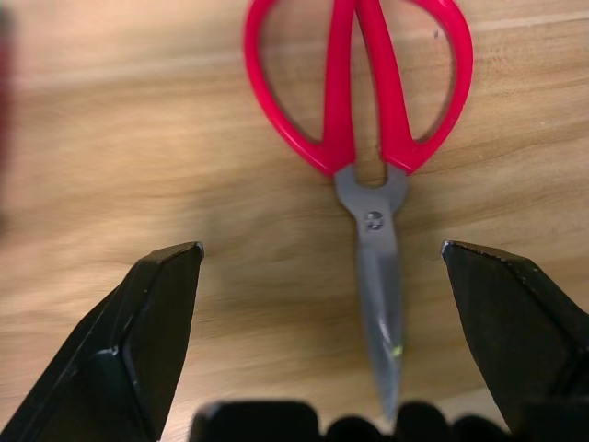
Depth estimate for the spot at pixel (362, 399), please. 11.5 centimetres.
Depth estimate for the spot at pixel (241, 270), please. 12.1 centimetres.
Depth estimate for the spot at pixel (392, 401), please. 11.1 centimetres.
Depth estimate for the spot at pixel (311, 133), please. 13.4 centimetres.
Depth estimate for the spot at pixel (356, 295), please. 12.2 centimetres.
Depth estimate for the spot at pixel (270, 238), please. 12.4 centimetres.
